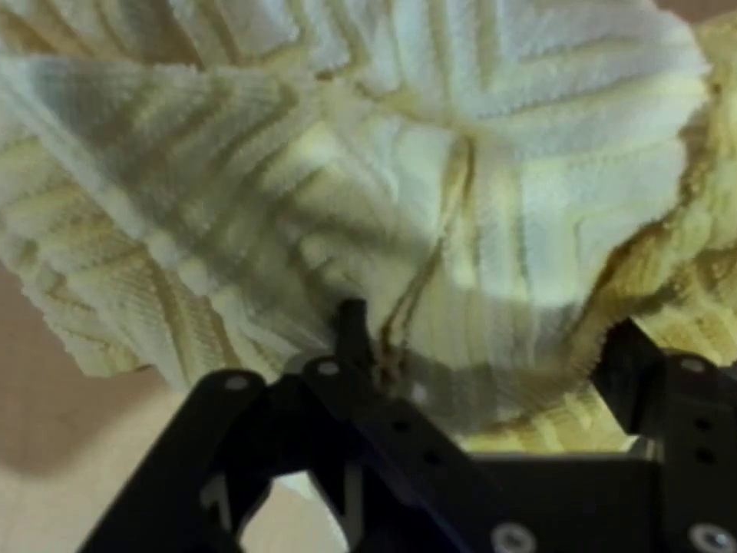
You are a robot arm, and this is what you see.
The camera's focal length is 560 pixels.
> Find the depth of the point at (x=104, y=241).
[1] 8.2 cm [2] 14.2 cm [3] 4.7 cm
[2] 14.2 cm
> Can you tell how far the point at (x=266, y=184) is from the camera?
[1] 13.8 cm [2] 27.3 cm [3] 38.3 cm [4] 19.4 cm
[1] 13.8 cm
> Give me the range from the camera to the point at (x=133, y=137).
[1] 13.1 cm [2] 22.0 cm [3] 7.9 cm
[1] 13.1 cm
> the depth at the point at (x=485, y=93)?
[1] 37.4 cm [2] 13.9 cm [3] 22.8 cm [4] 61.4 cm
[2] 13.9 cm
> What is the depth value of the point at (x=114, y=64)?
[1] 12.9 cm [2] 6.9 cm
[1] 12.9 cm
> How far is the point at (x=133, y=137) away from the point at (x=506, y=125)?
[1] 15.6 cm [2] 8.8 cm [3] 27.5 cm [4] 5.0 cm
[2] 8.8 cm
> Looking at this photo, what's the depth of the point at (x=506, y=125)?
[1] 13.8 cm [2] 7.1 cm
[1] 13.8 cm
